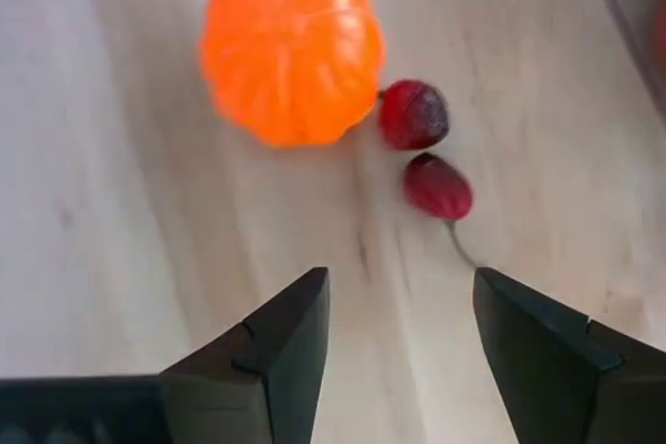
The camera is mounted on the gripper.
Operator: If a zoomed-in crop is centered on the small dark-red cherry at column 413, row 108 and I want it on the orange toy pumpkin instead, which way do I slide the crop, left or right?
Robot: Left.
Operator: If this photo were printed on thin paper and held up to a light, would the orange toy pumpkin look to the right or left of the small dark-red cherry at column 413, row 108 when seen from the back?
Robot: Right.
